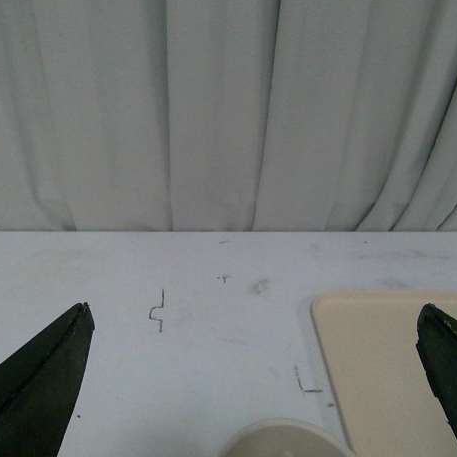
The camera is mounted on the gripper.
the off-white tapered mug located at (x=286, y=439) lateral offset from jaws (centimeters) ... 4.0 right
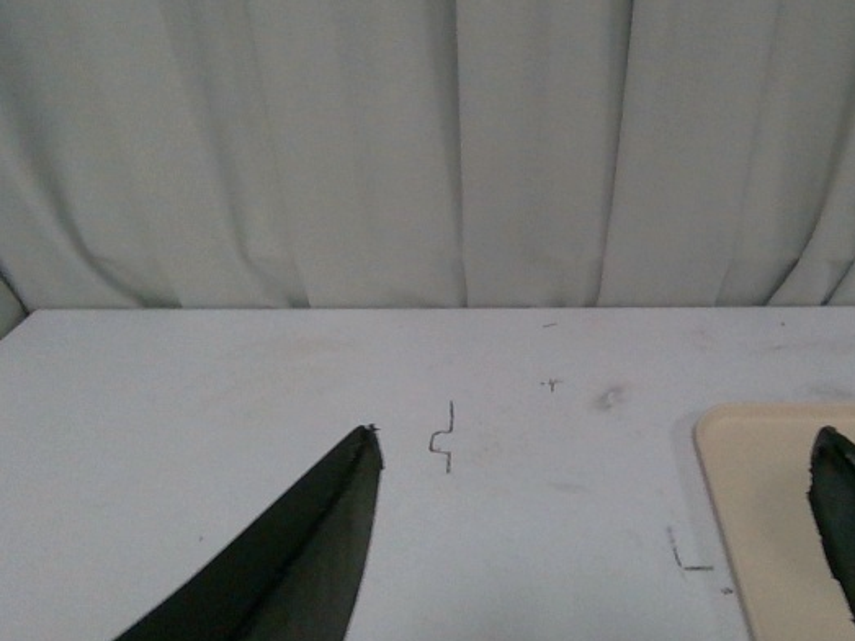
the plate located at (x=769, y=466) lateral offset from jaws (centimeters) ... 16.0 right
